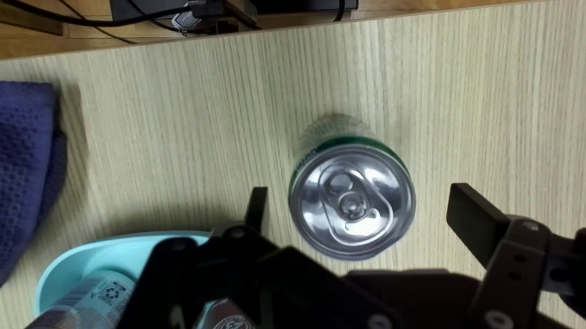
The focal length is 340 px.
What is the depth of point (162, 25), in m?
0.868
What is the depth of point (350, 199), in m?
0.151
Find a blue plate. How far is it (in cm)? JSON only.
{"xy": [116, 254], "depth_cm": 27.5}
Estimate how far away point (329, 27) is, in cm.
23.5
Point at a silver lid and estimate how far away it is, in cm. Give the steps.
Position in the image: (353, 193)
Opposite edges: (304, 236), (402, 165)
Size in pixels = sqrt((402 - 304)**2 + (236 - 165)**2) = 121 px
Physical size ~ 5.5 cm
Distance = focal length * physical size / size in pixels = 340 * 5.5 / 121 = 15.5 cm
